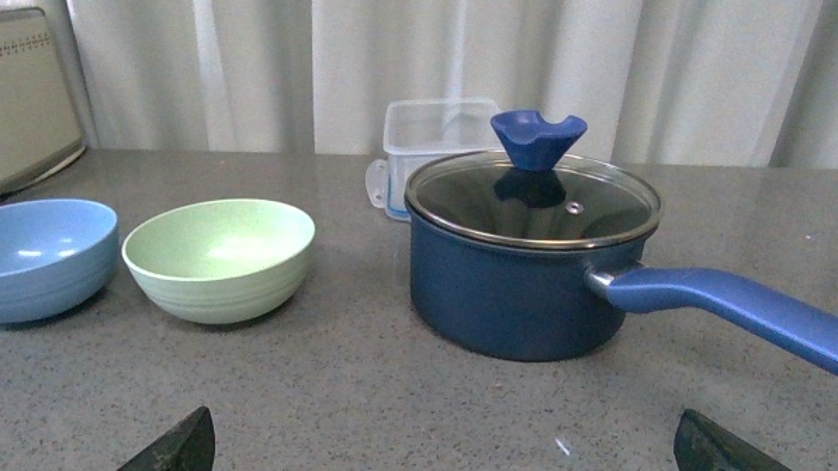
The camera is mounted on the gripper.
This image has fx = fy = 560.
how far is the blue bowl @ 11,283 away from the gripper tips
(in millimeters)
356mm.
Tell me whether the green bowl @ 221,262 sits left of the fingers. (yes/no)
Yes.
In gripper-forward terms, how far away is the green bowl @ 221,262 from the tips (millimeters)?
328mm.
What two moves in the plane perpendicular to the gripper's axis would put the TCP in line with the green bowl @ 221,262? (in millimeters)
144mm left; 131mm down.
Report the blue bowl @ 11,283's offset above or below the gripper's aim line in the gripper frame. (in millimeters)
99mm down.
